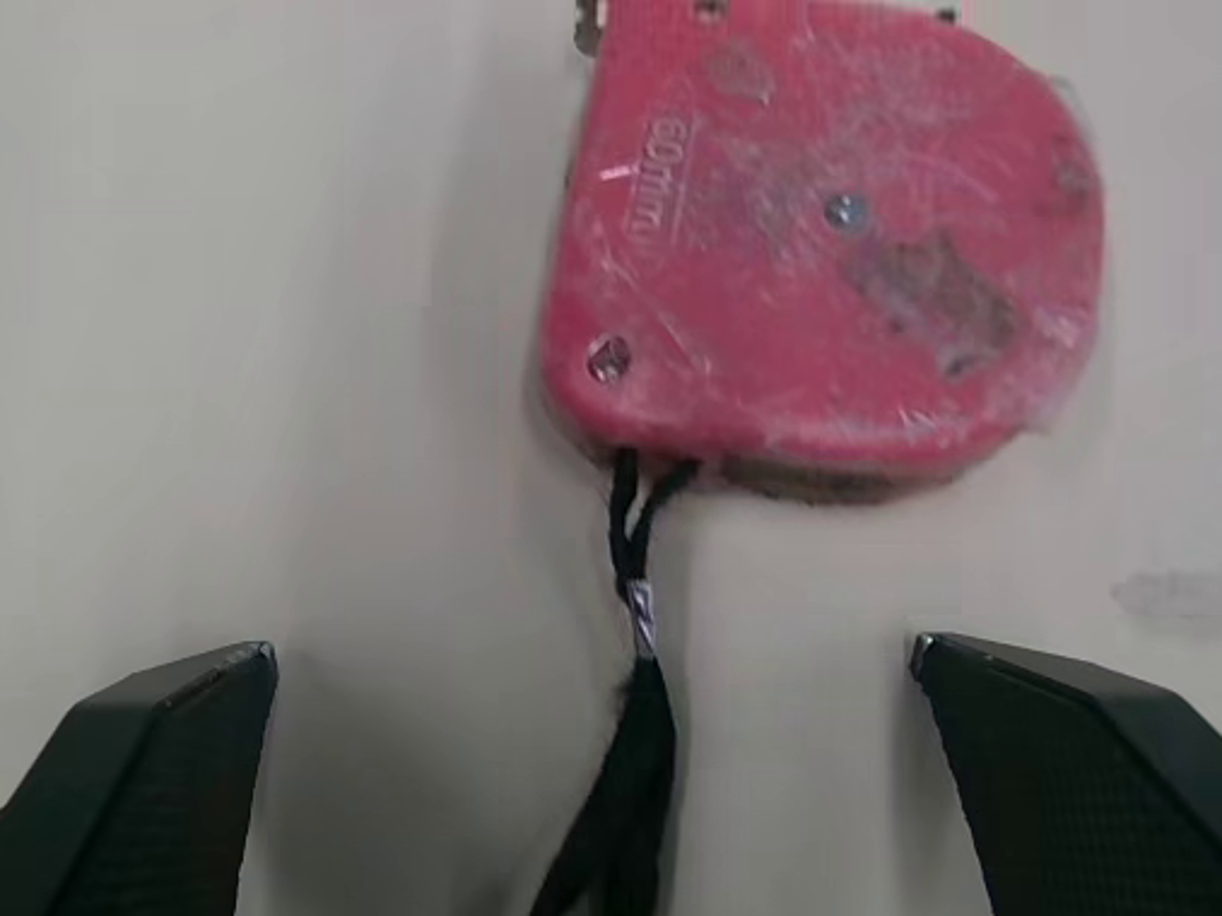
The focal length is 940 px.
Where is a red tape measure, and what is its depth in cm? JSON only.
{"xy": [825, 237], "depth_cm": 10.1}
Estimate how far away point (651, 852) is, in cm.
9.7
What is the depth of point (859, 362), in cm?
9.8
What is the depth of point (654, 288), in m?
0.099
